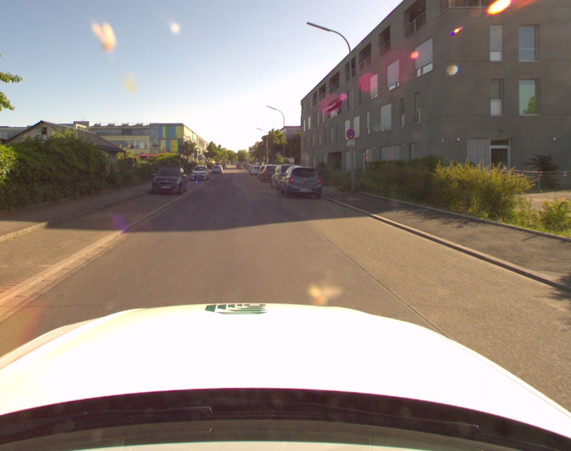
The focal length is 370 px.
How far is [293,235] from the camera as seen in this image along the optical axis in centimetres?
830

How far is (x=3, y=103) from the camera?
8.91m

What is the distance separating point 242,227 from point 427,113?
2421cm

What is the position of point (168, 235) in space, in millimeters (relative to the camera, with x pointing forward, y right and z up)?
(8061, -2608, -230)

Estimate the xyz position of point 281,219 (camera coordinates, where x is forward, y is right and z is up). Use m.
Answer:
(10.53, -0.16, 0.17)

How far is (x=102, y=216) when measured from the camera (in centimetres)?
1052

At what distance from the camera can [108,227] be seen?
8.66 meters

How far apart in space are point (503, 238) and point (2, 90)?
12524 millimetres

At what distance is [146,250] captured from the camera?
21.5 feet

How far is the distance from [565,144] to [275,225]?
85.4ft

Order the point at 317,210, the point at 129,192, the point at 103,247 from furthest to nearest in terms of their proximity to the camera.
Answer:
1. the point at 129,192
2. the point at 317,210
3. the point at 103,247

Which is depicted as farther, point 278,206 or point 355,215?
point 278,206

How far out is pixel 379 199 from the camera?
53.0 feet

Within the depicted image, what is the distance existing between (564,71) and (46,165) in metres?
31.3

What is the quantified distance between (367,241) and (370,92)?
35589 millimetres

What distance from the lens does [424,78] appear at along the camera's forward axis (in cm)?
2872

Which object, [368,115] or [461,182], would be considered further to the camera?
[368,115]

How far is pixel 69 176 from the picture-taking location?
1287cm

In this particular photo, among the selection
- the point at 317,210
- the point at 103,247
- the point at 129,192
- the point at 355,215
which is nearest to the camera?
the point at 103,247

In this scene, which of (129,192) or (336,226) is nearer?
(336,226)

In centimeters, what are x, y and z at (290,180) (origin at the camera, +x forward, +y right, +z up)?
(1766, 16, 214)

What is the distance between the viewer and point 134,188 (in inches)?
782

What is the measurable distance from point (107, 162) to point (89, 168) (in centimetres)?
266
